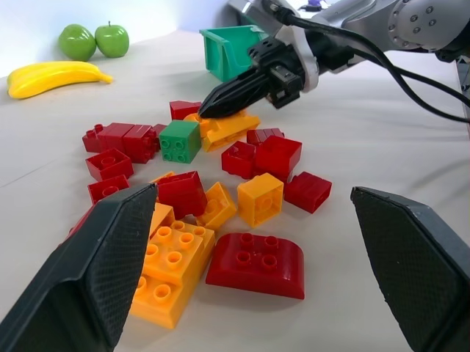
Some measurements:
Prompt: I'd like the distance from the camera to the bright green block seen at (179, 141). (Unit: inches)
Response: 11.1 inches

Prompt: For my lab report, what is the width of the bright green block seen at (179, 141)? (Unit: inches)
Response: 1.8 inches

